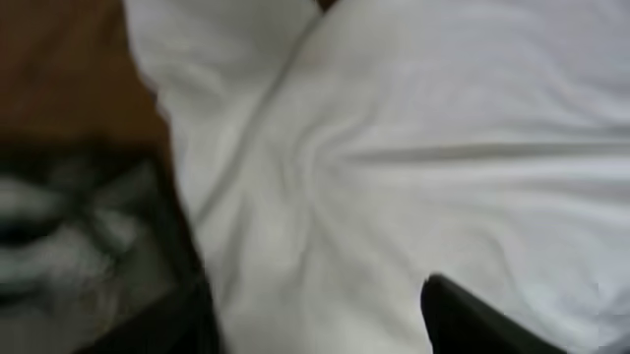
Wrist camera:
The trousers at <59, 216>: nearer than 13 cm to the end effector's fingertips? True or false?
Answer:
False.
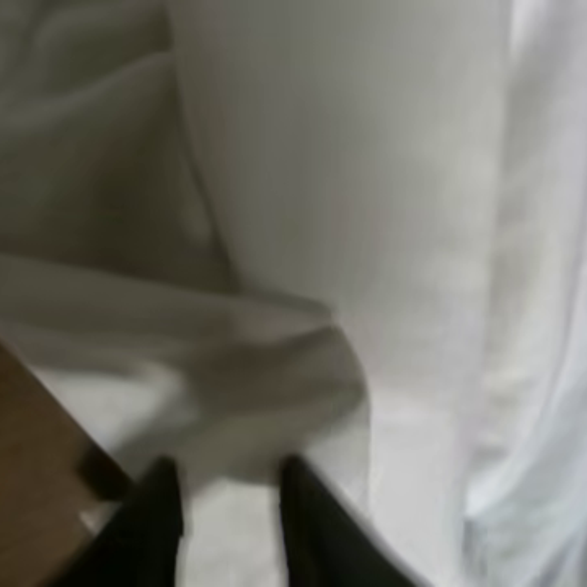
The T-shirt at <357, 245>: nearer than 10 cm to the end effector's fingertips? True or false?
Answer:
True.
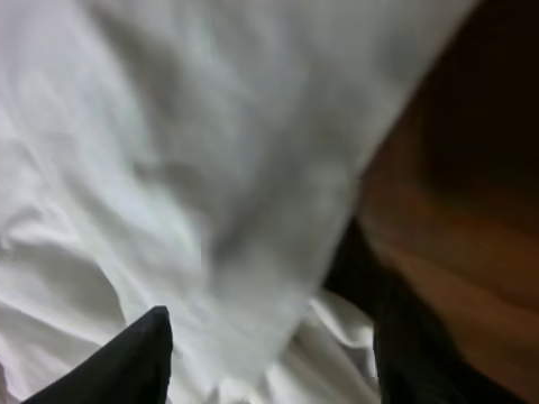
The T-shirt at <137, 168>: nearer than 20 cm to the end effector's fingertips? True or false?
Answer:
True.
